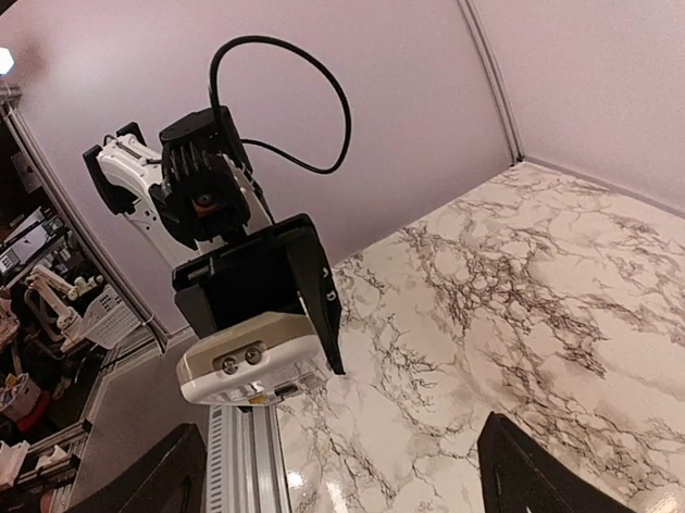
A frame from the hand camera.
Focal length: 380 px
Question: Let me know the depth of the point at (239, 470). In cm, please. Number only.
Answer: 44.5

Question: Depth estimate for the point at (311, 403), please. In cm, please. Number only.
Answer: 50.7

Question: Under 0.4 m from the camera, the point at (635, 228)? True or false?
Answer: False

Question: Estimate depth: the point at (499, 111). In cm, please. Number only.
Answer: 84.9

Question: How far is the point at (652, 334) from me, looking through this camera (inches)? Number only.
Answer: 13.0

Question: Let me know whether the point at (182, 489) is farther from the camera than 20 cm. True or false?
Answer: False

